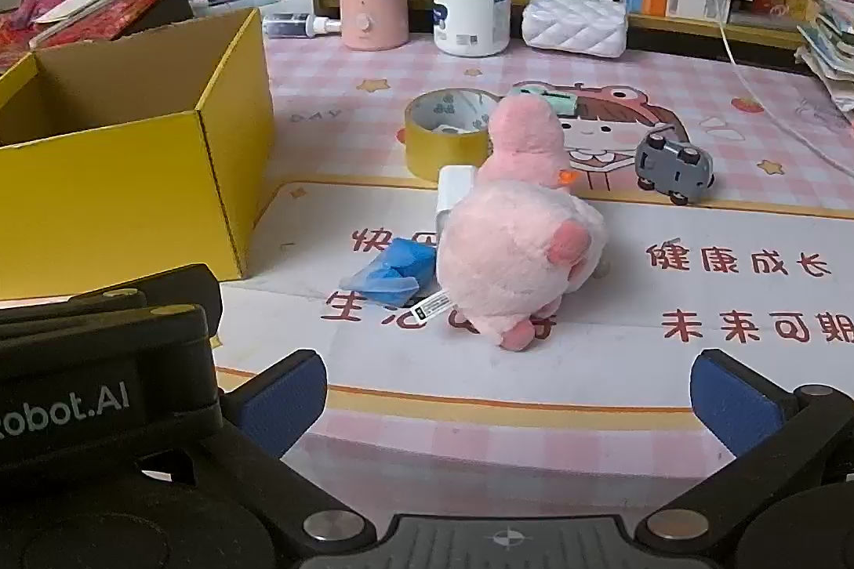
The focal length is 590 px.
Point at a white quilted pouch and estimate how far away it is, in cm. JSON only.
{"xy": [571, 22], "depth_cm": 65.9}
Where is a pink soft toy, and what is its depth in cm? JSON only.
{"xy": [518, 244], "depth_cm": 28.3}
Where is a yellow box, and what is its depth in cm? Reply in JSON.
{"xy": [104, 164], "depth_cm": 27.6}
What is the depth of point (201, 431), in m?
0.07
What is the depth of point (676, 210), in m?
0.43
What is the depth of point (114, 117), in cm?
45.7
